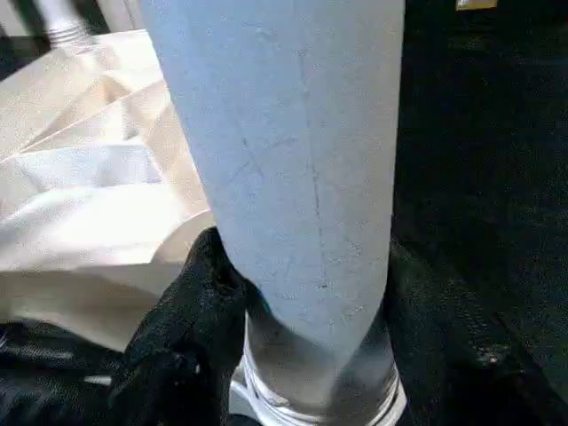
Let me know the depth of the tube near (284, 178). [meters]
Answer:
0.061 m
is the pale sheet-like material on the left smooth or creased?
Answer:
it's creased, with several fold lines across it.
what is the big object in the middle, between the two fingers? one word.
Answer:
tube
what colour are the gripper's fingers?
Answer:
the gripper's fingers are black.
